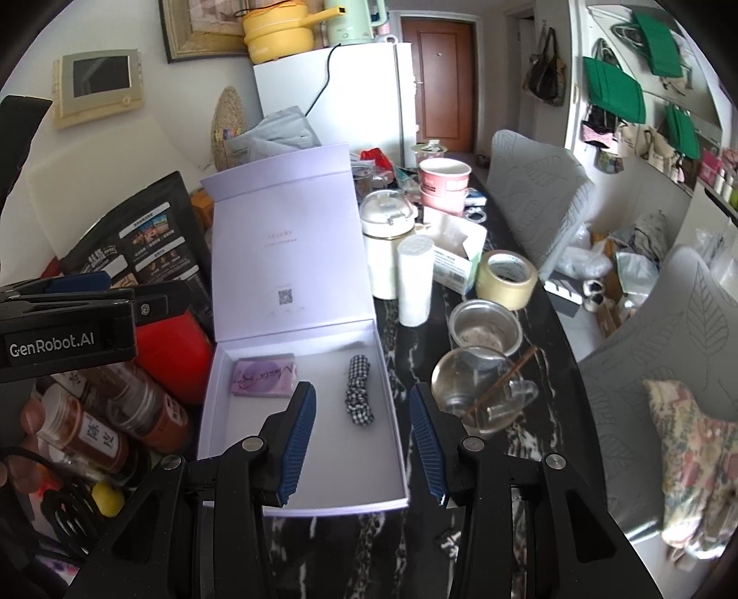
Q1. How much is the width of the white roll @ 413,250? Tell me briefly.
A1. Something like 4.6 cm.

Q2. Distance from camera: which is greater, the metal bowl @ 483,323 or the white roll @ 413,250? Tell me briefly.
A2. The metal bowl is further.

